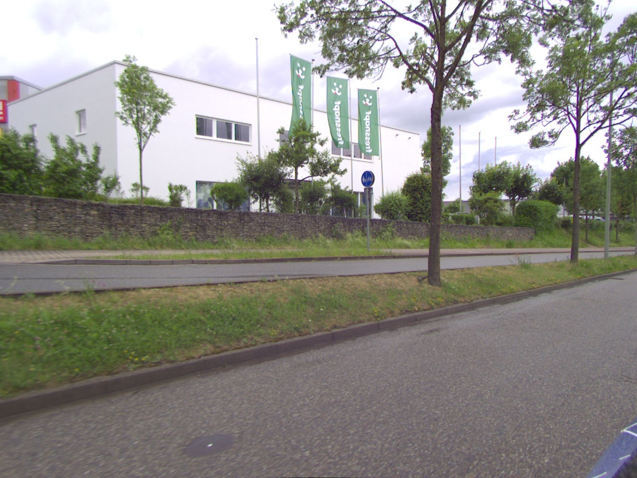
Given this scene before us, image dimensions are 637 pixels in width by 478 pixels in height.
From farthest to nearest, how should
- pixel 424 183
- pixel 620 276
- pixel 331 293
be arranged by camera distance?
pixel 424 183 → pixel 620 276 → pixel 331 293

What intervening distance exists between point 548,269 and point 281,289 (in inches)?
420

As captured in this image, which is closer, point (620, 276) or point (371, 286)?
point (371, 286)

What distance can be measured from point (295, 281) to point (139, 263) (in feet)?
14.7

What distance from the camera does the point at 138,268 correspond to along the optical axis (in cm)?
822

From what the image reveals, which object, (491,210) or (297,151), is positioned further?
(491,210)

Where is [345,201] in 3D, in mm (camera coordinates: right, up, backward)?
(1474, 1979, -21530)

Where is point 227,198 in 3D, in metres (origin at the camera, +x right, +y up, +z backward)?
(-3.93, 1.69, -17.13)

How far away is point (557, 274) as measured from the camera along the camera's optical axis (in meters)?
12.6

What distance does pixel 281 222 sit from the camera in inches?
684

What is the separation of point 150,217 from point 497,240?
2271 cm

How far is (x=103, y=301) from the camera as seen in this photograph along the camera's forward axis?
4.94 meters

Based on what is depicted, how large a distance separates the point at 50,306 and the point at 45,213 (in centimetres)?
918

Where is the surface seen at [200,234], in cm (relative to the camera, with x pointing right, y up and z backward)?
(-453, 18, -1513)

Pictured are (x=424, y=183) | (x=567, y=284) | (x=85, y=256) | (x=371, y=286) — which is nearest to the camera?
(x=371, y=286)

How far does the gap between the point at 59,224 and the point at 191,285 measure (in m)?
8.92

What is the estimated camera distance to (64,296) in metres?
4.99

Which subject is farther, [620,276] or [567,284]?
[620,276]

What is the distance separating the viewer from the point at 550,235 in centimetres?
3498

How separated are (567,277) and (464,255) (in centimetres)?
537

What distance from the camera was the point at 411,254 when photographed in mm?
15761

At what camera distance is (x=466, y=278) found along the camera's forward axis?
32.2 ft

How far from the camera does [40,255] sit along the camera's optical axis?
9.30m
